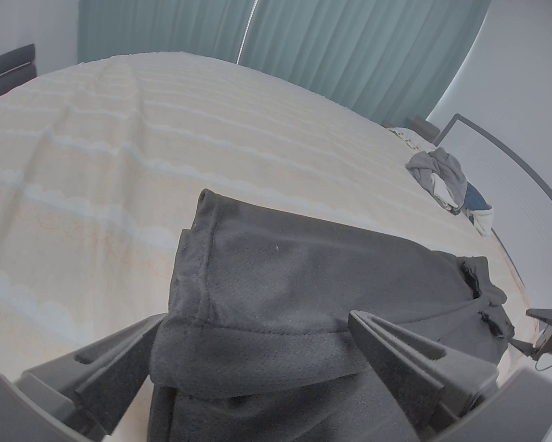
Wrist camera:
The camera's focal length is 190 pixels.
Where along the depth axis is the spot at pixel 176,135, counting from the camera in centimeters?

19.4 centimeters

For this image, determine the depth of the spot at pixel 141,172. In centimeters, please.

14.0 centimeters

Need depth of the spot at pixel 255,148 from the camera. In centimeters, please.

23.8 centimeters

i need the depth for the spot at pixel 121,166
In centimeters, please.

13.1 centimeters

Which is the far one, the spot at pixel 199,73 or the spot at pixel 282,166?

The spot at pixel 199,73

